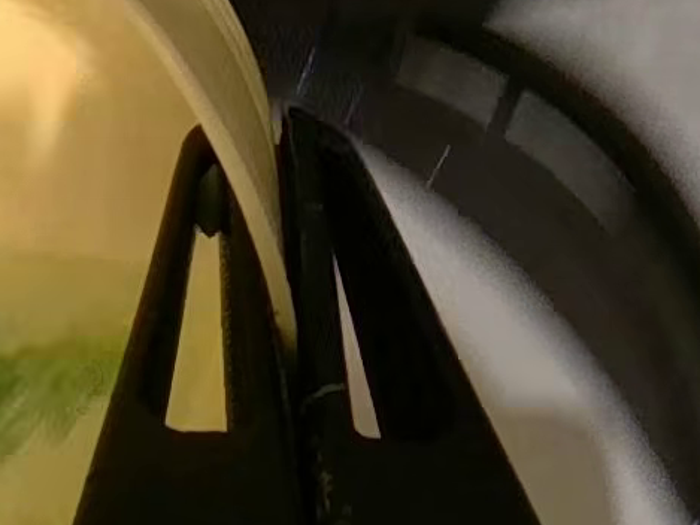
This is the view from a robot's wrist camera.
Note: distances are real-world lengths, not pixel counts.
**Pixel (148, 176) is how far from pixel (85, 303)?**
~27mm

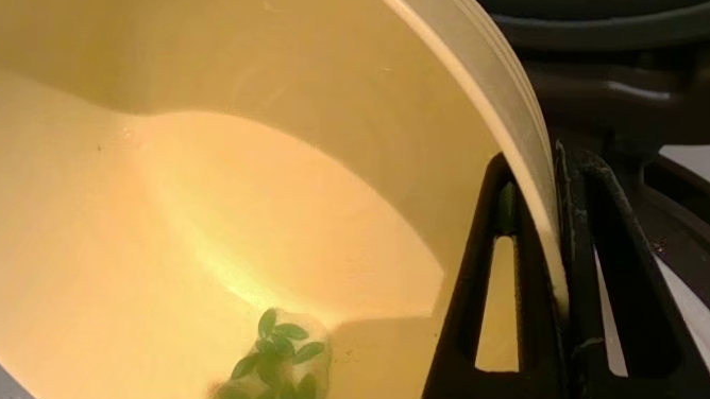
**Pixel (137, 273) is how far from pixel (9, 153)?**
~41mm

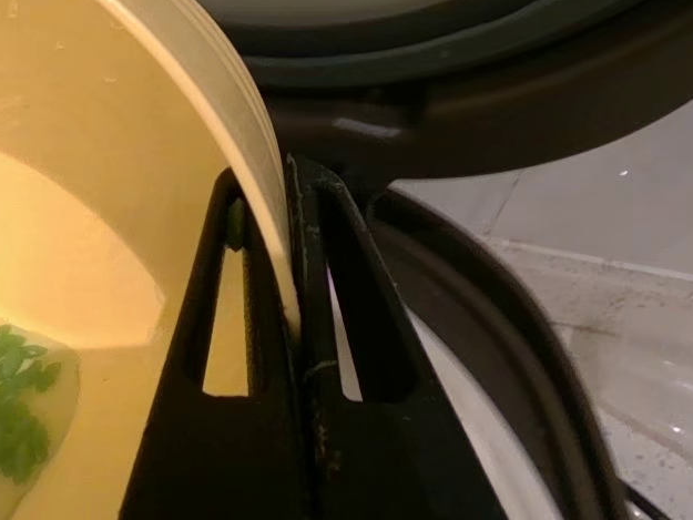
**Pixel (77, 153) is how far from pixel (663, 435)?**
~368mm

